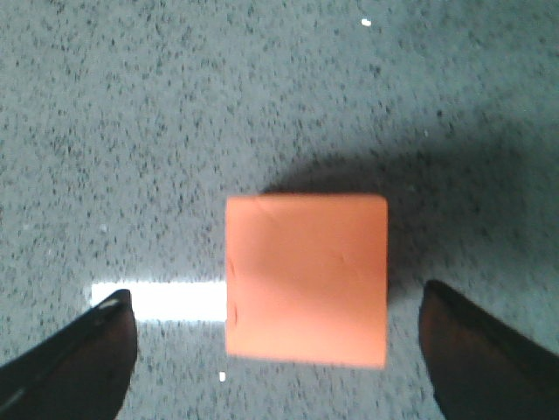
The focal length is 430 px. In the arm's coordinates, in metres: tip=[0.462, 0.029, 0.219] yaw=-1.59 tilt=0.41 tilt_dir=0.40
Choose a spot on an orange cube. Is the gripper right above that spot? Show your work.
Orange cube: at (306, 257)
Where the gripper would land: (308, 286)
Gap right in the image ≈ -0.001 m
Gap up in the image ≈ 0.011 m
Image right, in the arm's axes = (cos(yaw), sin(yaw)) = (cos(-1.59), sin(-1.59)) = (-0.019, -1.000)
Image up, in the arm's axes = (-sin(yaw), cos(yaw)) = (1.000, -0.019)
Move = gap right * image right + gap up * image up = -0.001 * (-0.019, -1.000) + 0.011 * (1.000, -0.019) = (0.011, 0.001) m
Goal = tip + move = (0.462, 0.029) + (0.011, 0.001) = (0.473, 0.030) m
Distance to move = sqrt(0.011^2 + 0.001^2) = 0.011 m
Lined up (within 0.02 m)? 0.011 < 0.02, so yes
